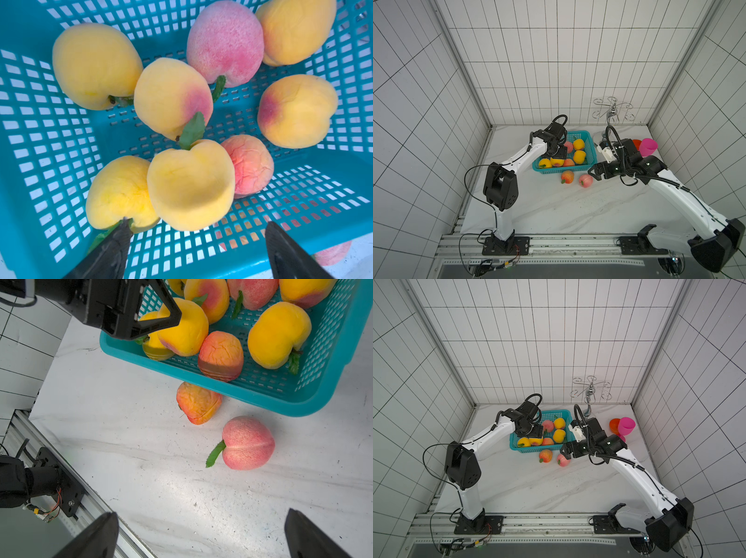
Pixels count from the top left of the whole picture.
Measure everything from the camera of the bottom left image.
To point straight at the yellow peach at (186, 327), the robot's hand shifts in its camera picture up.
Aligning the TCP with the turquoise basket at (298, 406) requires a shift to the right.
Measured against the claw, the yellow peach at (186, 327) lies left.
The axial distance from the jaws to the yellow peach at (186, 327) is 22.3 centimeters.
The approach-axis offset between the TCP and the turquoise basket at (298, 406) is 10.9 centimeters.
